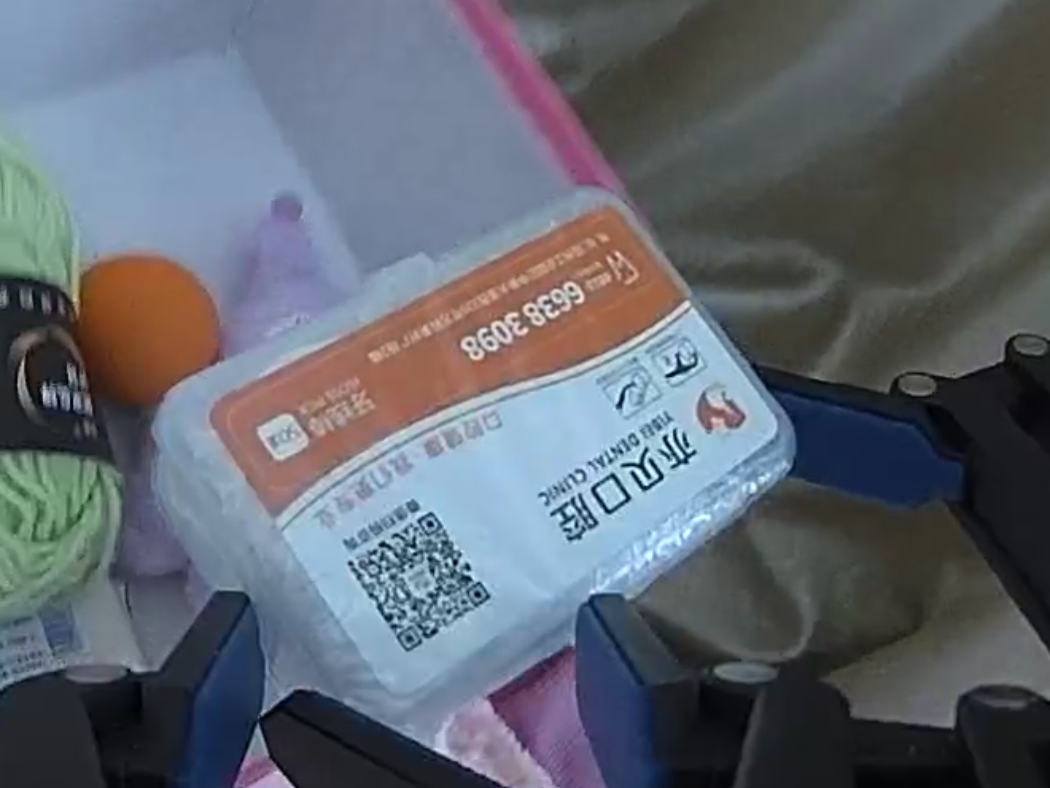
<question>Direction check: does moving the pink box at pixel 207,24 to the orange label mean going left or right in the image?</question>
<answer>right</answer>
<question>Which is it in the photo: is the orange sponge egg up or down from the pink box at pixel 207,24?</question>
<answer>down</answer>
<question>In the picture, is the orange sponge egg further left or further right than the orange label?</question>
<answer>left</answer>
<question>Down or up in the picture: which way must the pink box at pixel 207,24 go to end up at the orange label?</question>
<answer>down</answer>
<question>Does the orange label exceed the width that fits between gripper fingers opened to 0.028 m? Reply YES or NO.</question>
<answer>NO.</answer>
